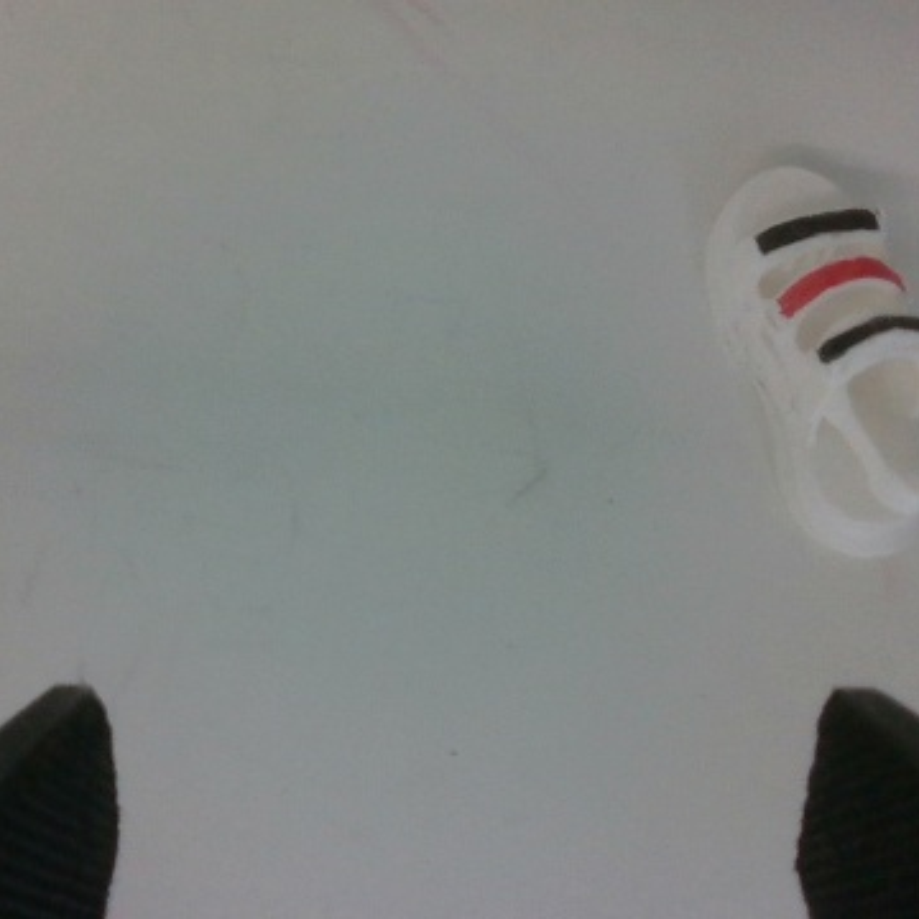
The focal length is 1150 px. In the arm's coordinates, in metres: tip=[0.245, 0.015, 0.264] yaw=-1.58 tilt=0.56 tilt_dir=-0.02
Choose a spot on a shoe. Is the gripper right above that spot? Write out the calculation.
Shoe: pixel (833, 358)
Going straight down, the gripper lands at: (418, 718)
Offset right in the image ≈ 0.124 m
Offset up in the image ≈ 0.108 m
Image right, in the arm's axes = (cos(yaw), sin(yaw)) = (cos(-1.58), sin(-1.58)) = (-0.009, -1.000)
Image up, in the arm's axes = (-sin(yaw), cos(yaw)) = (1.000, -0.009)
Move = offset right × image right + offset up × image up = 0.124 × (-0.009, -1.000) + 0.108 × (1.000, -0.009) = (0.107, -0.125) m
New position = tip + move = (0.245, 0.015) + (0.107, -0.125) = (0.352, -0.110) m
Distance to move = √(0.107² + (-0.125)²) = 0.165 m
Lined up (within 0.02 m)? 0.165 ≥ 0.02, so no
